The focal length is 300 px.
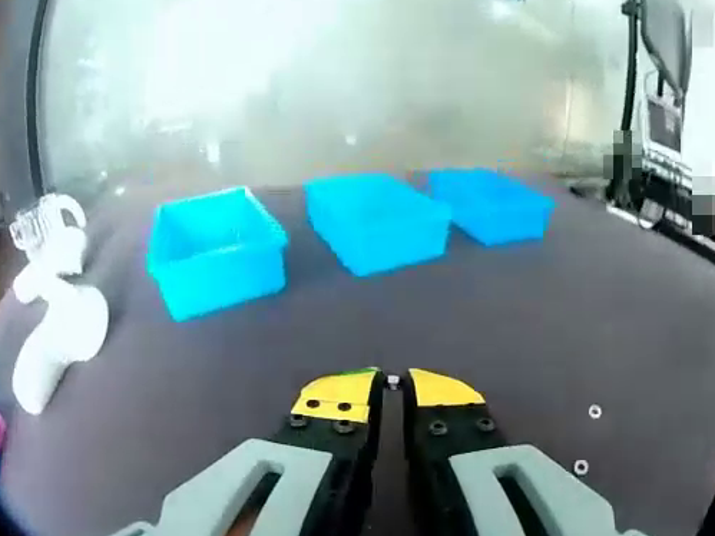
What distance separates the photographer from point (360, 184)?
1.326 ft

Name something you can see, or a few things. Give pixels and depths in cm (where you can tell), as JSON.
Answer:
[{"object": "dark grey bench", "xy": [496, 324], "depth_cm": 22.8}, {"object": "white plastic pipe fitting", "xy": [50, 318]}]

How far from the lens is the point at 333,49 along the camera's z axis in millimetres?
459

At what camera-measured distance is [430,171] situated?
67.1 cm

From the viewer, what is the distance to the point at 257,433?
14.9 centimetres

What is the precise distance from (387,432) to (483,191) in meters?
0.426

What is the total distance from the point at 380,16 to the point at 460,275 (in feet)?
1.719

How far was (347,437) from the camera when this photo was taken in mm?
71

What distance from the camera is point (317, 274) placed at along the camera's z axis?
300 millimetres

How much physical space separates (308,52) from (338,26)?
0.257 ft

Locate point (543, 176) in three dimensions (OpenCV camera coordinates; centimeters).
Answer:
(56.1, -27.0, 76.5)

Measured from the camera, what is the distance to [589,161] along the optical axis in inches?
35.37

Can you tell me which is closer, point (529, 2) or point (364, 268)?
point (364, 268)

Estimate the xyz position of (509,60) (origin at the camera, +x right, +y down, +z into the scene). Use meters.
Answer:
(0.381, -0.533, 0.577)

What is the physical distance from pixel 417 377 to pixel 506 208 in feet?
0.952

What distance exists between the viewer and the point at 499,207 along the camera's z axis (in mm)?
323

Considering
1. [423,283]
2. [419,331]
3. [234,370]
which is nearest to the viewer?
[234,370]

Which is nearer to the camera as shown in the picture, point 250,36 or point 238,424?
point 238,424
